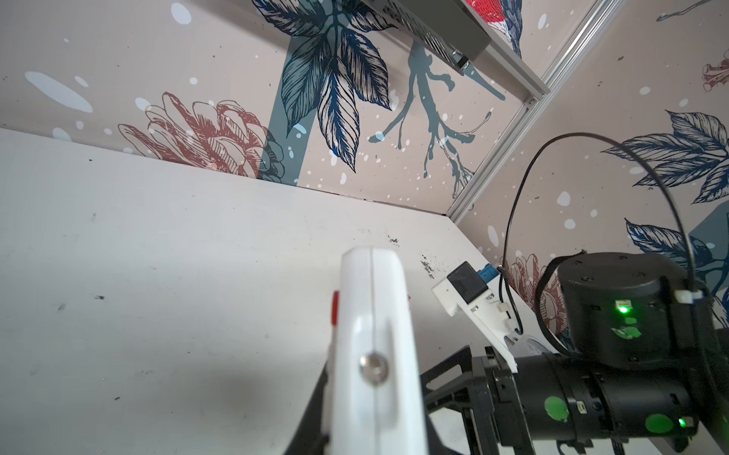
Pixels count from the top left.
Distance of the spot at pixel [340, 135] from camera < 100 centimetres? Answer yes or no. Yes.
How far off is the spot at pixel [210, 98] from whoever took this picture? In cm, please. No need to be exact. About 44 centimetres.
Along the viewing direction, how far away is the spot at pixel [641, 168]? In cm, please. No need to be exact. About 54 centimetres.
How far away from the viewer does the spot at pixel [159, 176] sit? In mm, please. About 393 millimetres.
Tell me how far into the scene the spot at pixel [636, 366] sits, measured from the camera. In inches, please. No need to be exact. About 7 inches.
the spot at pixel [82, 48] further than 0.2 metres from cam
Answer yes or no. Yes.
